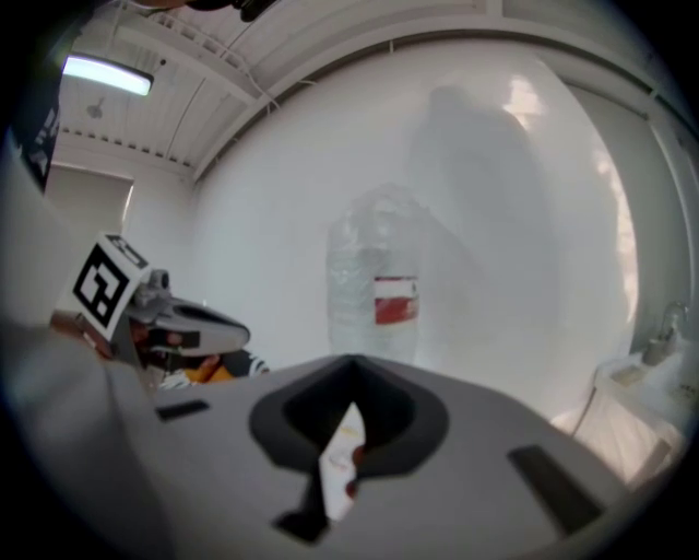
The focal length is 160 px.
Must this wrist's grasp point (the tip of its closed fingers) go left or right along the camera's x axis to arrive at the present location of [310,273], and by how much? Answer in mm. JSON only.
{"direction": "left", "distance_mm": 193}

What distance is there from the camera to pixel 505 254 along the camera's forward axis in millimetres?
401

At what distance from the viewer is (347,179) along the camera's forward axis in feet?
2.137

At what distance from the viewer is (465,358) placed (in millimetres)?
439

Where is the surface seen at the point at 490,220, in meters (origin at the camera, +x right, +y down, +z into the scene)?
(0.431, -0.173, 0.421)

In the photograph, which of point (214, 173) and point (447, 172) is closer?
point (447, 172)

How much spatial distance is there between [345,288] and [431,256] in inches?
12.53

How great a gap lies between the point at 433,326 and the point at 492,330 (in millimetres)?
192

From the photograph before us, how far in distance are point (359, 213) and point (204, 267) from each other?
1.962m

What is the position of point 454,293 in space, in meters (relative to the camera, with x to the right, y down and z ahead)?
(0.313, 0.059, 0.469)

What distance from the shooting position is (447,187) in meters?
0.481

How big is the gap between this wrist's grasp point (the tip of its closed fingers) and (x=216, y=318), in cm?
17.6

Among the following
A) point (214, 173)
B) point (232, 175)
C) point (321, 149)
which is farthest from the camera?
point (214, 173)

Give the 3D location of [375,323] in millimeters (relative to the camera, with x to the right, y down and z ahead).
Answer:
(41, 100, 330)

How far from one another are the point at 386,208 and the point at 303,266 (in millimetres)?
517

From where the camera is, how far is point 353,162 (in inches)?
25.33

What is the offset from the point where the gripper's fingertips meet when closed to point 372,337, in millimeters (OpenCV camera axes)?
(44, 79, 225)

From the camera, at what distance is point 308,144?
77.3 cm

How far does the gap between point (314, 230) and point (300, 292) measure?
295mm

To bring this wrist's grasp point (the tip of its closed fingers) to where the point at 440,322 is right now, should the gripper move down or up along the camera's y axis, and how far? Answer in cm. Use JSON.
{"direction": "down", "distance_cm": 9.9}

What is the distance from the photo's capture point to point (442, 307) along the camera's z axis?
1.586 feet

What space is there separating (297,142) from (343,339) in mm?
1110

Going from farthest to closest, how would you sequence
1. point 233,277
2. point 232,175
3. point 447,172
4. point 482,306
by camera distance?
point 232,175, point 233,277, point 447,172, point 482,306

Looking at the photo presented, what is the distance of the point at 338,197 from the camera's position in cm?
67.0

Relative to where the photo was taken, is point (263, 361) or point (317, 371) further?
point (263, 361)

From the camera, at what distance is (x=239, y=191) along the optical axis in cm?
110.1
